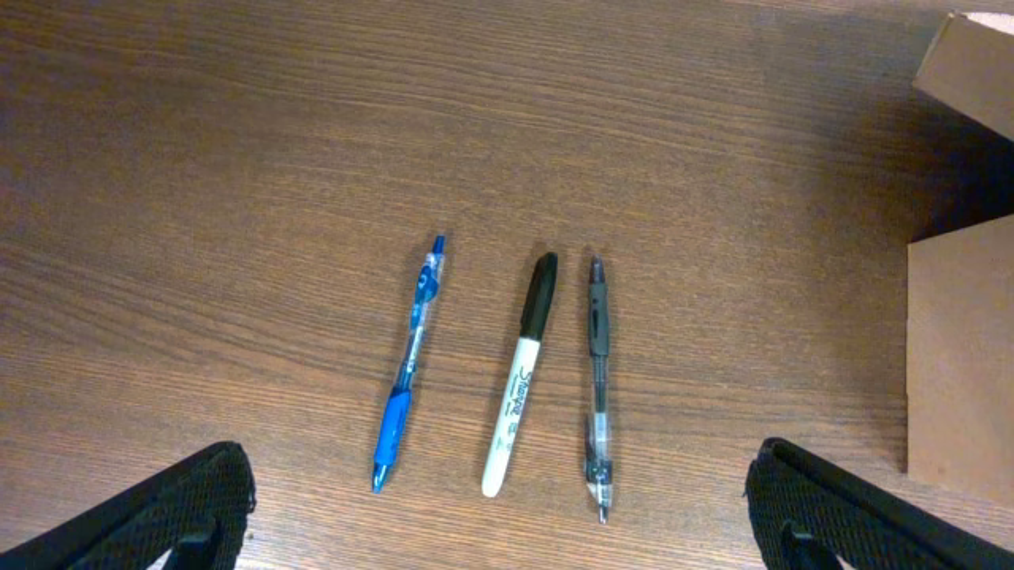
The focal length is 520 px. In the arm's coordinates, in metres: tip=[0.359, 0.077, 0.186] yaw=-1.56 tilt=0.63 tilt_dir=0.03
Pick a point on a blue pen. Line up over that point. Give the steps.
Blue pen: at (396, 414)
Spot straight below the gripper: (510, 406)
Error right in the picture ≈ -0.061 m
Error up in the picture ≈ -0.004 m
Picture right, in the arm's axes = (cos(yaw), sin(yaw)) = (cos(-1.56), sin(-1.56)) = (0.011, -1.000)
Picture up, in the arm's axes = (-sin(yaw), cos(yaw)) = (1.000, 0.011)
Move = error right × picture right + error up × picture up = -0.061 × (0.011, -1.000) + (-0.004) × (1.000, 0.011) = (-0.005, 0.061) m
Target = tip + move = (0.359, 0.077) + (-0.005, 0.061) = (0.354, 0.138) m
Length of the move = √((-0.005)² + 0.061²) = 0.061 m
Lined up before moving (within 0.02 m)? 0.061 ≥ 0.02, so no
